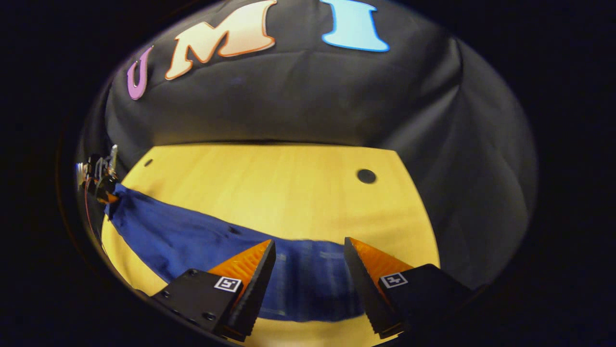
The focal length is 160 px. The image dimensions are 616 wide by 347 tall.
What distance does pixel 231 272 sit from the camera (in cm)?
8.1

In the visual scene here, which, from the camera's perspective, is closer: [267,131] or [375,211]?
[375,211]

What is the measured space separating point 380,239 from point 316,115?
1.287ft

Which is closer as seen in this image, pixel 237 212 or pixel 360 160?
pixel 237 212

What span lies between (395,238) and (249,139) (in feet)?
1.763

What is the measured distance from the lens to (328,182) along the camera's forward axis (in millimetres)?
379

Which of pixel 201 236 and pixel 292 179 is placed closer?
pixel 201 236

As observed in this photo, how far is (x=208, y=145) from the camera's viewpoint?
1.714ft

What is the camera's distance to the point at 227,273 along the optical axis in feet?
0.257

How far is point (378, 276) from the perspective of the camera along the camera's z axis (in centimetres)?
7.5

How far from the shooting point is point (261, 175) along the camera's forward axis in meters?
0.398

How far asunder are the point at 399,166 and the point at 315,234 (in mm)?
337

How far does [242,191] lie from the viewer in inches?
14.03

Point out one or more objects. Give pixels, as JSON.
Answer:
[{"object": "jeans", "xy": [192, 236]}]

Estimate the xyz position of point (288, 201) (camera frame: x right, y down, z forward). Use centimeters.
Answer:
(-4.3, 6.2, 33.8)

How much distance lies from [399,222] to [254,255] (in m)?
0.299

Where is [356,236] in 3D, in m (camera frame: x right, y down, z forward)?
(0.093, 0.131, 0.271)

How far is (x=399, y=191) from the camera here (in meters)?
0.347
